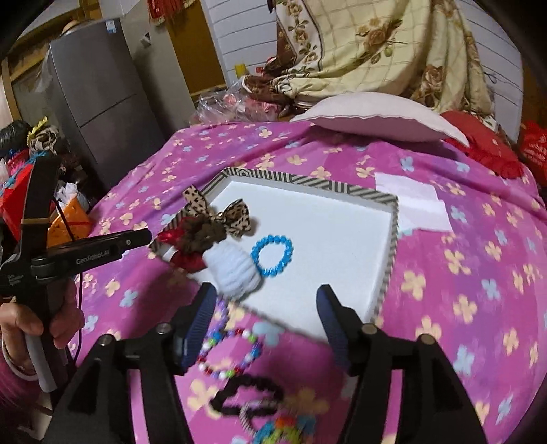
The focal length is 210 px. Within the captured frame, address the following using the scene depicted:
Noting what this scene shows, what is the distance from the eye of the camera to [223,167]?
464 millimetres

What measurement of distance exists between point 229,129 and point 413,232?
709 mm

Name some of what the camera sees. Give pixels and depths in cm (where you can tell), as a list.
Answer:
- yellow-brown door (191,55)
- pink-purple bedspread (461,239)
- white panelled wall (246,30)
- grey two-door refrigerator (102,102)
- pale pillow (379,118): 34.4 cm
- cream floral blanket (376,44)

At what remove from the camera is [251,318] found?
0.766 ft

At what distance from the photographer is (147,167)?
0.65 meters

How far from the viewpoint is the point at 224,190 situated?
422mm

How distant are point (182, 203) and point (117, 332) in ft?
0.98

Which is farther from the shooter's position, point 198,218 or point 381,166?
point 381,166

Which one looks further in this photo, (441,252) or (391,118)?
(391,118)

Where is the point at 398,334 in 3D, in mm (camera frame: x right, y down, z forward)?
(146, 110, 174)

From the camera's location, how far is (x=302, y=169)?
410 mm

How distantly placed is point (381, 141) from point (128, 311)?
0.62 m

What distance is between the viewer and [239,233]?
12.81 inches

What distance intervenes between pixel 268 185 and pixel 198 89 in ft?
4.13

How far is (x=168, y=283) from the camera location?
295 mm

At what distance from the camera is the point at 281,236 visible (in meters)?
0.30

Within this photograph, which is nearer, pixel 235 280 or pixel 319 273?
pixel 235 280

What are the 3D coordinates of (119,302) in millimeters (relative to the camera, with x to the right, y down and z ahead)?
(-251, 120, 285)
